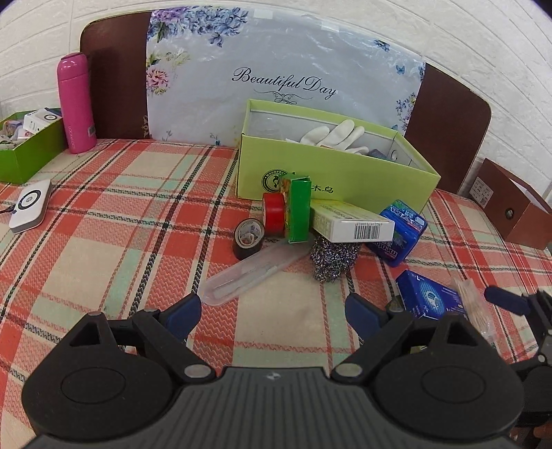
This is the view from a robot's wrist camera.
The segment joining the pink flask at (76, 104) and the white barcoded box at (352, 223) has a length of 0.49 m.
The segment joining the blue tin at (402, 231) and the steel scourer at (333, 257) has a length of 0.09 m.
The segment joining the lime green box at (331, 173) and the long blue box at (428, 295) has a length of 0.18 m.
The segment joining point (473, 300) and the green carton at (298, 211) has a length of 0.27 m.
